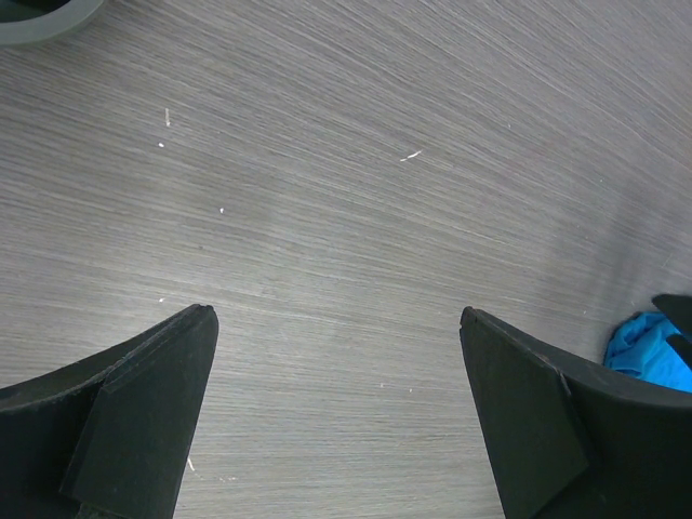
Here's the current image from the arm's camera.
Relative to the camera, the spot at column 643, row 330 sits at a depth of 54 cm.
The photo places the spot at column 481, row 150 at a depth of 38 cm.
The camera is separated from the spot at column 78, row 358 by 27 cm.
